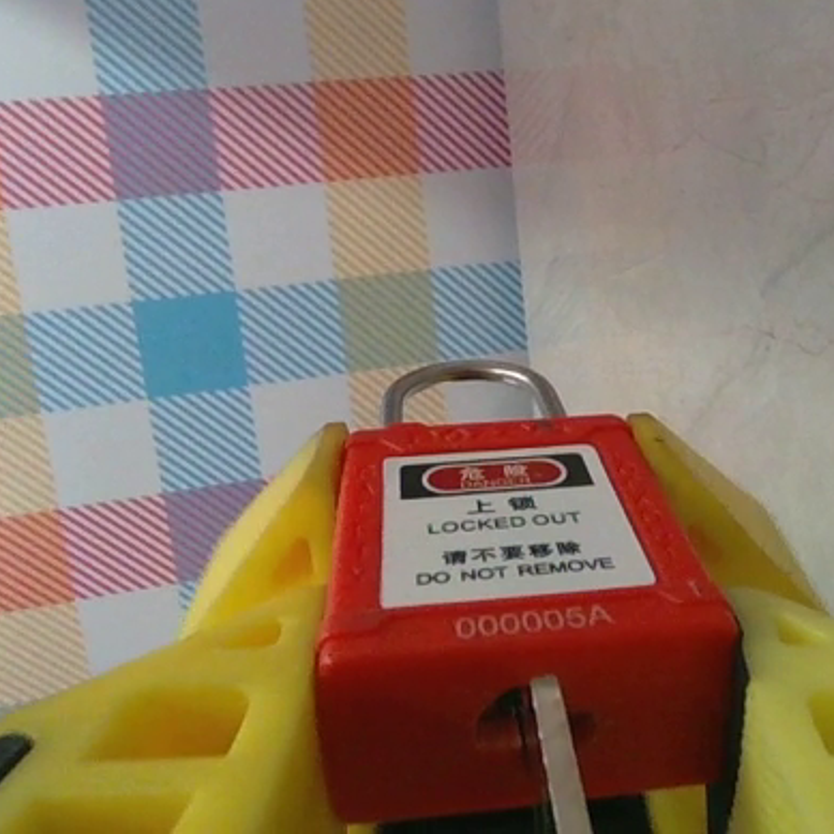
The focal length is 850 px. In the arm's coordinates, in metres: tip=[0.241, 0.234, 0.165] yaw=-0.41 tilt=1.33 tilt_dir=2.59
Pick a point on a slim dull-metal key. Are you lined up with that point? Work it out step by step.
Slim dull-metal key: pixel (556, 764)
Going straight down, the gripper lands at: (786, 593)
Gap right in the picture ≈ 0.023 m (measured parallel to the ground, though from here the point appears left of the landing spot)
Gap up in the picture ≈ 0.005 m (measured parallel to the ground, though from here the point appears below the landing spot)
Picture right, in the arm's axes = (cos(yaw), sin(yaw)) = (cos(-0.41), sin(-0.41)) = (0.917, -0.399)
Picture up, in the arm's axes = (-sin(yaw), cos(yaw)) = (0.399, 0.917)
Move = gap right × picture right + gap up × picture up = 0.023 × (0.917, -0.399) + 0.005 × (0.399, 0.917) = (0.023, -0.005) m
Goal = tip + move = (0.241, 0.234) + (0.023, -0.005) = (0.264, 0.229) m
Distance to move = √(0.023² + (-0.005)²) = 0.024 m
Lined up (within 0.02 m)? 0.024 ≥ 0.02, so no
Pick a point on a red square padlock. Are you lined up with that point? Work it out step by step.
Red square padlock: pixel (517, 545)
Going straight down, the gripper lands at: (786, 593)
Gap right in the picture ≈ 0.003 m
Gap up in the picture ≈ 0.014 m
Picture right, in the arm's axes = (cos(yaw), sin(yaw)) = (cos(-0.41), sin(-0.41)) = (0.917, -0.399)
Picture up, in the arm's axes = (-sin(yaw), cos(yaw)) = (0.399, 0.917)
Move = gap right × picture right + gap up × picture up = 0.003 × (0.917, -0.399) + 0.014 × (0.399, 0.917) = (0.008, 0.012) m
Goal = tip + move = (0.241, 0.234) + (0.008, 0.012) = (0.249, 0.246) m
Distance to move = √(0.008² + 0.012²) = 0.014 m
Lined up (within 0.02 m)? 0.014 < 0.02, so yes
